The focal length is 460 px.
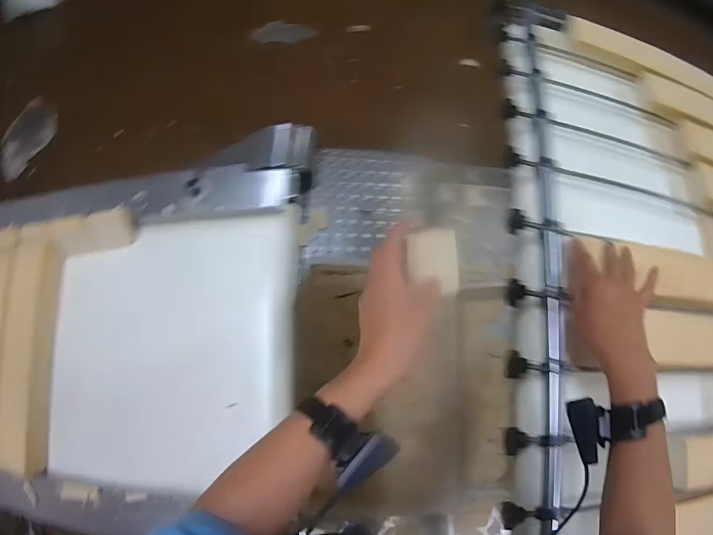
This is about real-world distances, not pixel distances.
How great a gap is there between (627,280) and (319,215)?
4.049 feet

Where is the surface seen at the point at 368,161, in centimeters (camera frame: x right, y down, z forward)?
(3.8, -38.0, 162.8)

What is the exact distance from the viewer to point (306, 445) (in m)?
0.38

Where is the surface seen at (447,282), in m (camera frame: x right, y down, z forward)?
(0.103, 0.017, 0.518)

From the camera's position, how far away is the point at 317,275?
123.7 cm

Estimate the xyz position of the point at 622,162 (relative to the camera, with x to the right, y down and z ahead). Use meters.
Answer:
(0.439, -0.186, 0.671)

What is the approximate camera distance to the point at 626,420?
0.37 m

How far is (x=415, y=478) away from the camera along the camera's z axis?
45.20 inches

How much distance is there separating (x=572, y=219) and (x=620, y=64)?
1.293ft

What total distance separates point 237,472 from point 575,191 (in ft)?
1.92

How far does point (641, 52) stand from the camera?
2.358 ft

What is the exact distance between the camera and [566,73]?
0.71 metres

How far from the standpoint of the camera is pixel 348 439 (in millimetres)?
413

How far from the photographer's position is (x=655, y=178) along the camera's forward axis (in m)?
0.67

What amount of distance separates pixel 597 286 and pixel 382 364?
25.8 cm

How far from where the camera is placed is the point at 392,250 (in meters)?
0.48

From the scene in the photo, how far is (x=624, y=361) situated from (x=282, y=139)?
1.863 feet
